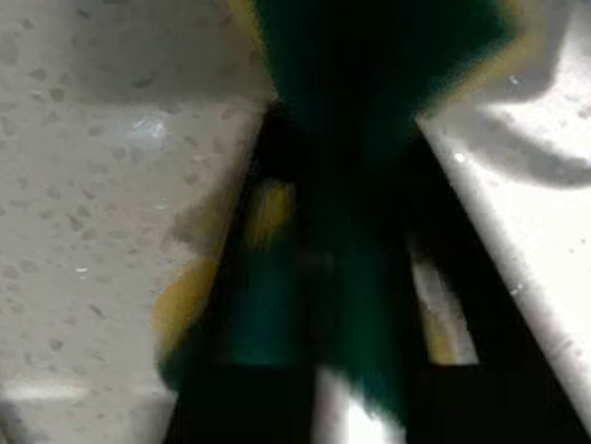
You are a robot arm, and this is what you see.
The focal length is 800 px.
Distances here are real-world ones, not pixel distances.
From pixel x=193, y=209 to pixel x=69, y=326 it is 0.05 metres.
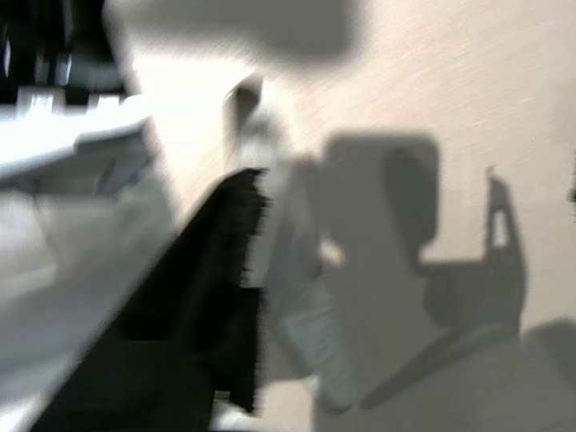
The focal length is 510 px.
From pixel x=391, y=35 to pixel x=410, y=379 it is 0.14 metres.
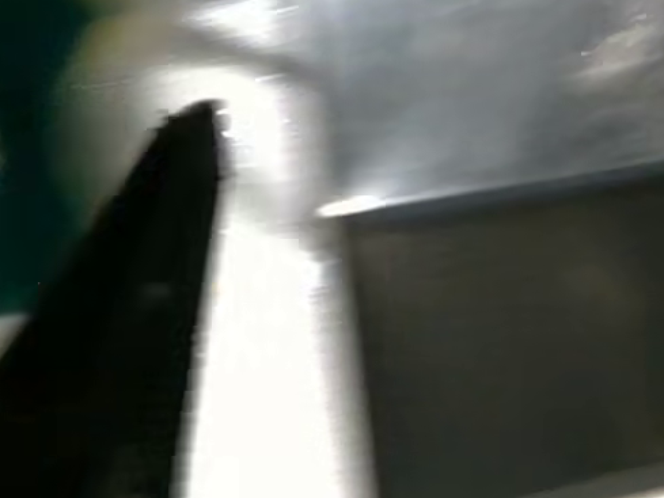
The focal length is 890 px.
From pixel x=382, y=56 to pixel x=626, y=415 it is 0.21 metres.
